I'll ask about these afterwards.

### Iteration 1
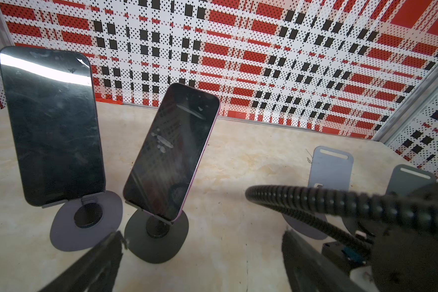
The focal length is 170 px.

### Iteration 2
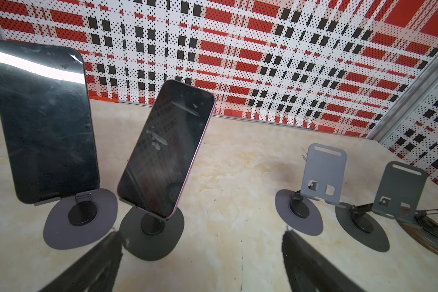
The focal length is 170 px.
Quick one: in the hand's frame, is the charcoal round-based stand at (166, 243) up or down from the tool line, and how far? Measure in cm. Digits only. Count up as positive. -12.1
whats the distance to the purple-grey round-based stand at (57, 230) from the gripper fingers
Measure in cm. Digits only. 22.1
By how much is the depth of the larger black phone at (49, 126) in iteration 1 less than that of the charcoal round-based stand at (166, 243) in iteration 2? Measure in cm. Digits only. 5.1
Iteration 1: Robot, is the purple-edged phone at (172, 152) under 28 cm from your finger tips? yes
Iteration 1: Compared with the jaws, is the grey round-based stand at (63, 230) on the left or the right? left
